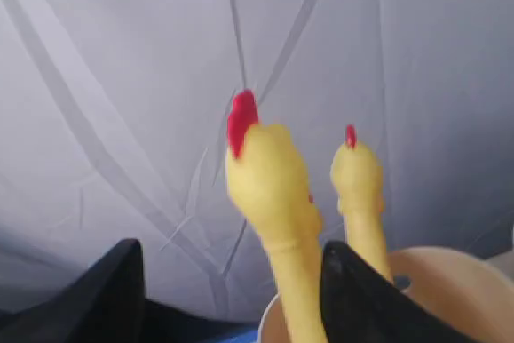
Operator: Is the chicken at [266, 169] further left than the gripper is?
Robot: No
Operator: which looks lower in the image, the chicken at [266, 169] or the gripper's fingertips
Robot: The gripper's fingertips
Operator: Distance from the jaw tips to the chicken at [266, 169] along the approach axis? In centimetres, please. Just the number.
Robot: 6.4
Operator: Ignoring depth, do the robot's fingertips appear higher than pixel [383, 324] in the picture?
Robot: Yes
